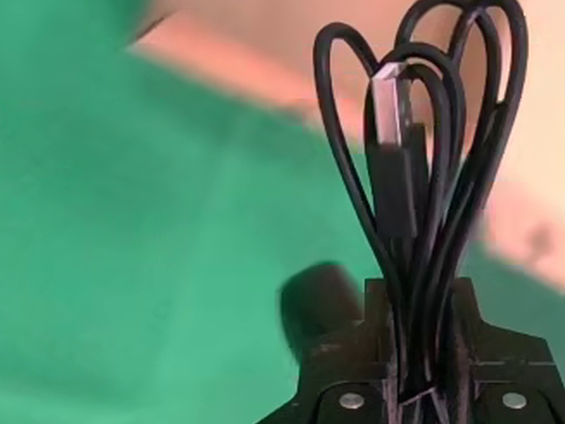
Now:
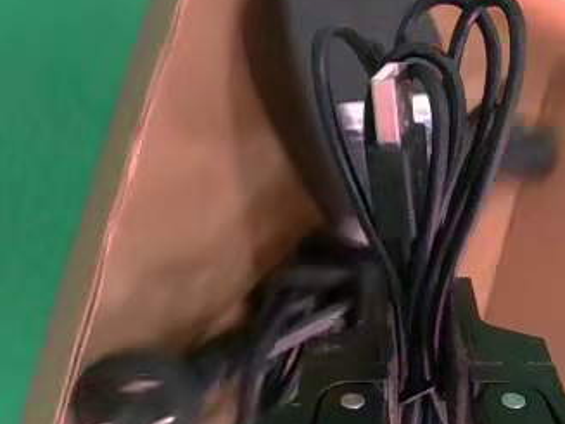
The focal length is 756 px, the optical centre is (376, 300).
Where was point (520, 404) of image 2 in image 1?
on the gripper
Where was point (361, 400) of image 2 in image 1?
on the gripper
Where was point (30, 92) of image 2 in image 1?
out of view
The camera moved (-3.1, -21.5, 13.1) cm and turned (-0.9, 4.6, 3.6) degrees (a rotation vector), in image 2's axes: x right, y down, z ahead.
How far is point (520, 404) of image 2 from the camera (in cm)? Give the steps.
In image 1: it moves with the camera, so can't triangulate
Estimated depth ≈ 11.2 cm
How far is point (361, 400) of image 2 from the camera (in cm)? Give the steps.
In image 1: it moves with the camera, so can't triangulate
Estimated depth ≈ 11.3 cm
